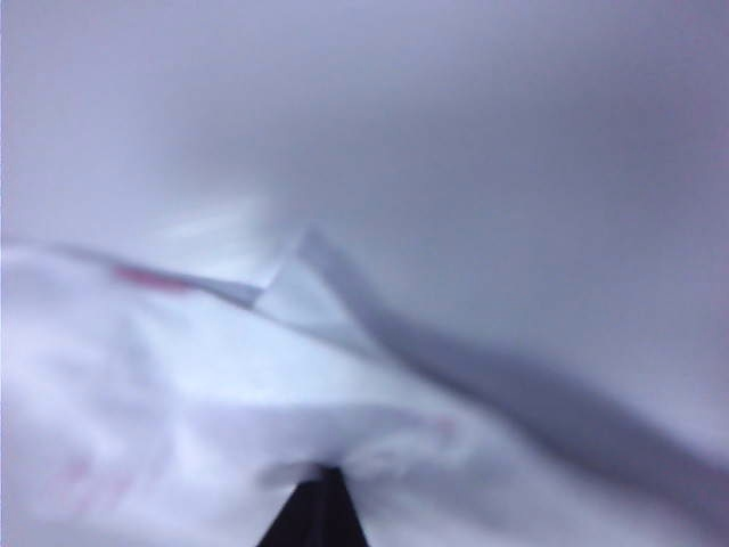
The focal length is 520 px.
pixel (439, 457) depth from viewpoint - 0.105 m
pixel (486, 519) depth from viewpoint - 0.106 m
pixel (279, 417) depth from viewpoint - 0.110 m
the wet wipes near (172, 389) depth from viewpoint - 0.112 m
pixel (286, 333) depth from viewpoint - 0.109 m
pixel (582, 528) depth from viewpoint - 0.105 m
